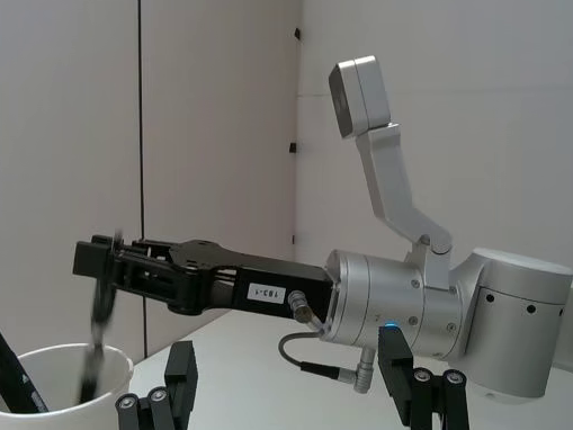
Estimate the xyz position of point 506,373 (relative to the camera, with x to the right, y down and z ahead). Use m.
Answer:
(0.129, 0.093, 0.268)

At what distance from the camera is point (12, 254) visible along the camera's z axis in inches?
14.44

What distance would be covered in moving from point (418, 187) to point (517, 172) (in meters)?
0.148

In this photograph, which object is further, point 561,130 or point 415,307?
point 561,130

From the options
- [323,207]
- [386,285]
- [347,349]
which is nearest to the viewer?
[386,285]

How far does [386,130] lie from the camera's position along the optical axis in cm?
26.4

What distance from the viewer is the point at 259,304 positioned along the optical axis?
25.8 cm

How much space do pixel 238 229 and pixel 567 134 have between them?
1.659 feet

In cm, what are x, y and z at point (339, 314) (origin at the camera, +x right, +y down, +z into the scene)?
(3.1, 5.8, 26.1)

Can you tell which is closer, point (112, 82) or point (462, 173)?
point (112, 82)

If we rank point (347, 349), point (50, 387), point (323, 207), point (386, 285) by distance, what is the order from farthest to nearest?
point (323, 207) > point (347, 349) > point (50, 387) > point (386, 285)

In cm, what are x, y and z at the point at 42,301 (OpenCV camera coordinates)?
(-22.4, 7.9, 39.8)

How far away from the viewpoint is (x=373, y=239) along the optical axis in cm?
79.7

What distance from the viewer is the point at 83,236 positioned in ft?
1.418

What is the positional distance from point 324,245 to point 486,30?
1.450ft

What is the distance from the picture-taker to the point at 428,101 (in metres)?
0.722

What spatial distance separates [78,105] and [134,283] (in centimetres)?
24.2

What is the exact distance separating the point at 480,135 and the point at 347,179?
22.7 cm

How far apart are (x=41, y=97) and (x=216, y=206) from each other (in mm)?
300

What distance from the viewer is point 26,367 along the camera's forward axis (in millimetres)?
283

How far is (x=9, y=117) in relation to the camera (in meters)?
0.348

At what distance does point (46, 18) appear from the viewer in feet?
1.199

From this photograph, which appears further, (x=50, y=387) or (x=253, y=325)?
(x=253, y=325)
